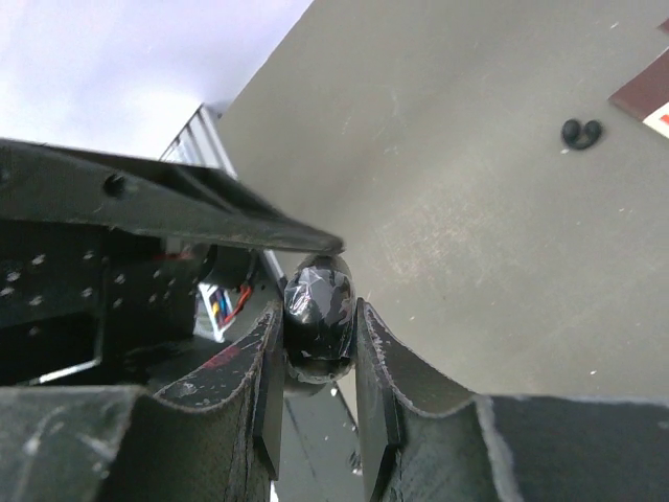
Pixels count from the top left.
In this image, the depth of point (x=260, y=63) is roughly 25.0 in.
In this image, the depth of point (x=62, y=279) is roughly 5.7 in.
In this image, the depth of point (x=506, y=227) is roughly 13.3 in.
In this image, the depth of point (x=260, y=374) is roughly 3.5 in.
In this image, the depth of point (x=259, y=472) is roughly 2.9 in.
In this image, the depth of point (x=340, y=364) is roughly 5.0 in.
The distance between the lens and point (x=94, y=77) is 21.9 in.
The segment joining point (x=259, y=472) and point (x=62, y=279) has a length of 4.5 in.
